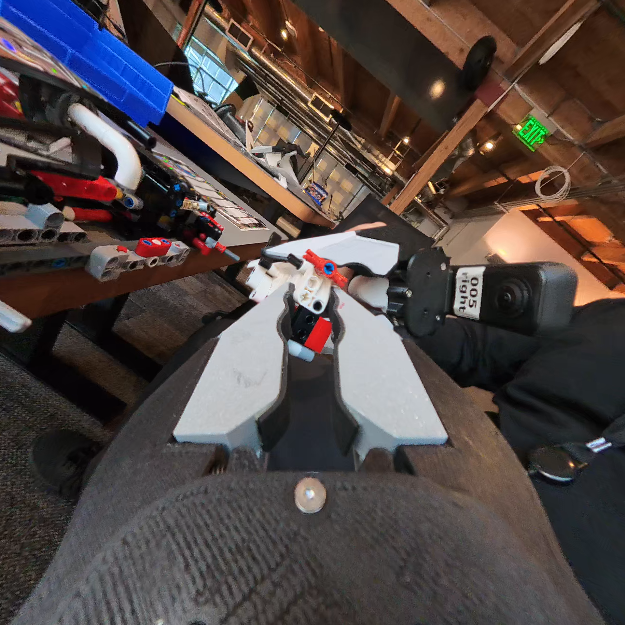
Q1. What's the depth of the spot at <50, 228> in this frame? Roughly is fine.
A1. about 4 inches

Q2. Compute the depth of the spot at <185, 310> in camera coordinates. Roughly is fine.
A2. about 51 inches

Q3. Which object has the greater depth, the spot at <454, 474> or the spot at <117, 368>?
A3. the spot at <117, 368>

